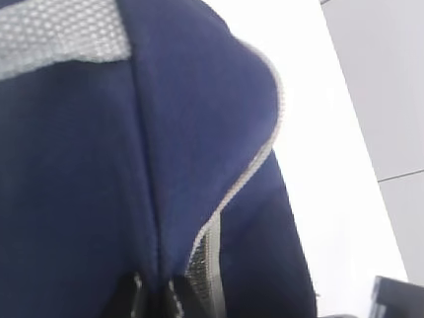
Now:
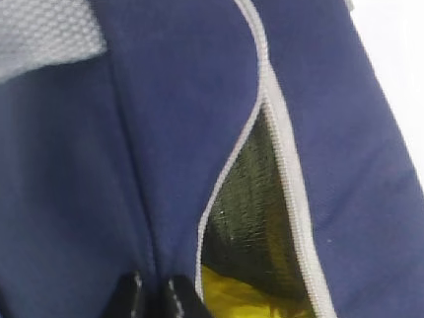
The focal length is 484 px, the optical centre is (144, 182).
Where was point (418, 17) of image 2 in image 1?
[306, 90]
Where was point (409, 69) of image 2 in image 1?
[295, 138]
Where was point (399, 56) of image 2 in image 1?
[287, 125]
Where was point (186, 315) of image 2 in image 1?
on the gripper
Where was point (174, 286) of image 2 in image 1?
on the gripper
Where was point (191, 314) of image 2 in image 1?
on the gripper
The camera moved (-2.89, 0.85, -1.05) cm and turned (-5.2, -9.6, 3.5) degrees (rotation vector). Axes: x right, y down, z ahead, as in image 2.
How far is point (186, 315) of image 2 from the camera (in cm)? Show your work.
Match in image 1: it moves with the camera, so can't triangulate
Depth ≈ 9.5 cm
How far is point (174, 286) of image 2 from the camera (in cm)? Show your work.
Match in image 1: it moves with the camera, so can't triangulate
Depth ≈ 10.5 cm
